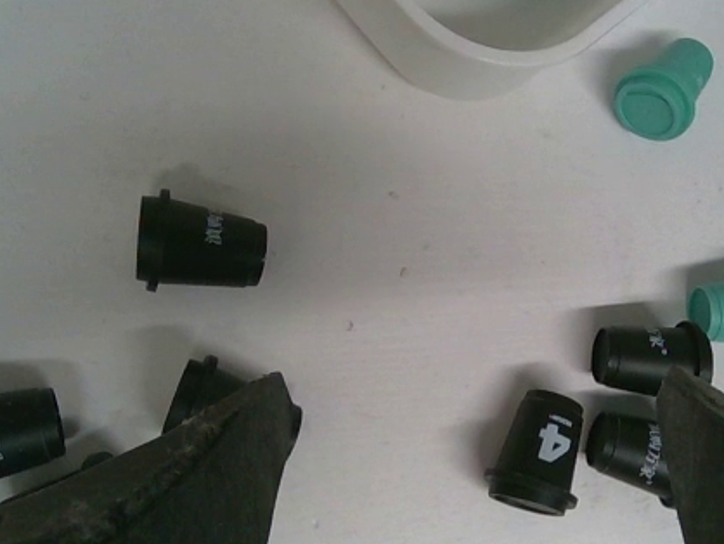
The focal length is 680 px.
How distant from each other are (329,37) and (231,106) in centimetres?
5.1

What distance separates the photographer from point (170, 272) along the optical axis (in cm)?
24.1

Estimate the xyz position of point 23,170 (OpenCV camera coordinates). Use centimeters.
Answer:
(-12.4, -3.7, 26.3)

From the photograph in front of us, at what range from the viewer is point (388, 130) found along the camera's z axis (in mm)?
286

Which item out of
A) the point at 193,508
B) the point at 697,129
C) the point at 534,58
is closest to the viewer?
the point at 193,508

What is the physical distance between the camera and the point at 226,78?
0.28 m

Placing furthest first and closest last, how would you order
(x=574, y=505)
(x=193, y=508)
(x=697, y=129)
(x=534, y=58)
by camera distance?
1. (x=697, y=129)
2. (x=574, y=505)
3. (x=534, y=58)
4. (x=193, y=508)

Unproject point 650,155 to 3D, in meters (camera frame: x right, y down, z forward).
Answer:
(0.134, -0.054, 0.305)

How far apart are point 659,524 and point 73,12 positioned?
1.045 ft

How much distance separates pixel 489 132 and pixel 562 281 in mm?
72

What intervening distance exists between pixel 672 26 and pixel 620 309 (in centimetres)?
14.2

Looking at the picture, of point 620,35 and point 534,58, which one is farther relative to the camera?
point 620,35

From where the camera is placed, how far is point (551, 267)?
29.0 cm

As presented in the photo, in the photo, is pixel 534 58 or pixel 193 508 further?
pixel 534 58

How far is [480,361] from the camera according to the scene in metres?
0.28

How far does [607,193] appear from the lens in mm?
299

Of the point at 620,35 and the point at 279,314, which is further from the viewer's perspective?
the point at 620,35

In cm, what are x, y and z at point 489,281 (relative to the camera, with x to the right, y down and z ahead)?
(5.4, 0.4, 28.5)

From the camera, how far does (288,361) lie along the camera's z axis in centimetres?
26.8

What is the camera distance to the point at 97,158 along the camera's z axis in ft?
0.88

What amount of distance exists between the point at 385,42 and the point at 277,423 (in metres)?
0.18

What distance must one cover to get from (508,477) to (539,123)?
15.3 centimetres

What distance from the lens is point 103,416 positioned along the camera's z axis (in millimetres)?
255
